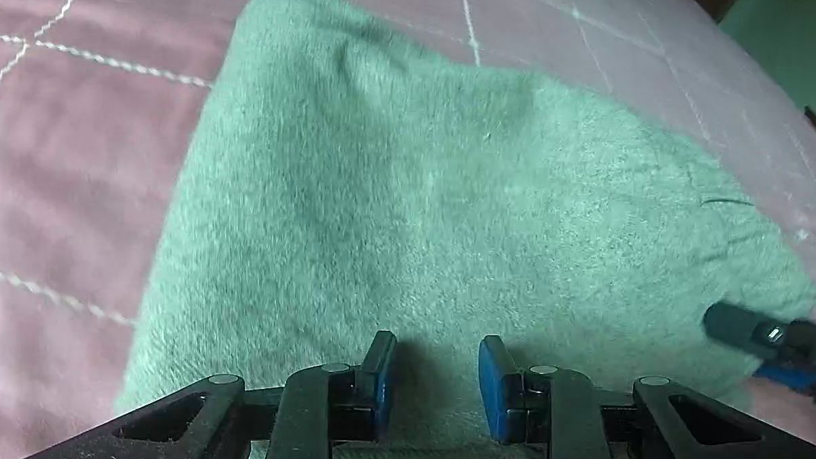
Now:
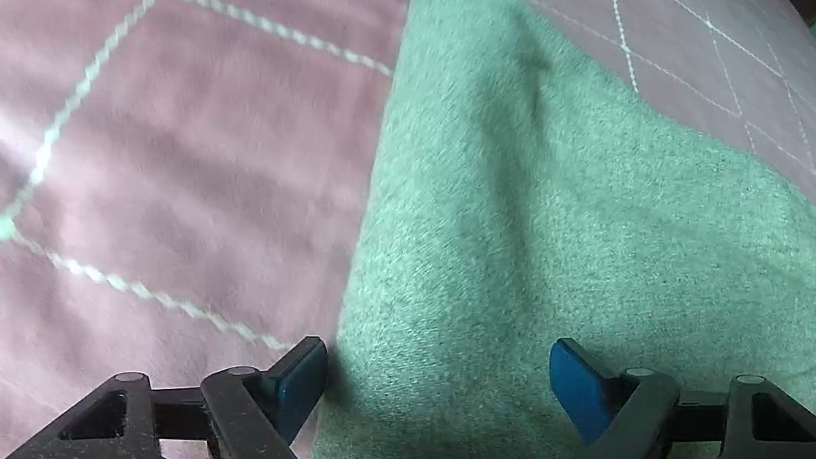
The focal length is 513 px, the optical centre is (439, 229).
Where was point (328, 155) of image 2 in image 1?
[156, 158]
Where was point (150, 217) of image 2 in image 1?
[8, 219]
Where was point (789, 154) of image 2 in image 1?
[673, 122]
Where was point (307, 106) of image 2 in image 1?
[141, 122]
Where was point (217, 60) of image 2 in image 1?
[70, 94]
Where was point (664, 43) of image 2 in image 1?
[519, 35]
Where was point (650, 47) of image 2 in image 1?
[503, 40]
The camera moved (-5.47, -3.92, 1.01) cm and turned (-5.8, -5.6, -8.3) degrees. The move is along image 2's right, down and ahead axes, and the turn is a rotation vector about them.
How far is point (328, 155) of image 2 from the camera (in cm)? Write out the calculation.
In image 1: (156, 158)
Lens distortion: too large to triangulate
Estimated depth ≈ 19.6 cm
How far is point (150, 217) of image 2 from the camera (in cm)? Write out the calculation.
In image 1: (8, 219)
Lens distortion: too large to triangulate
Estimated depth ≈ 15.2 cm
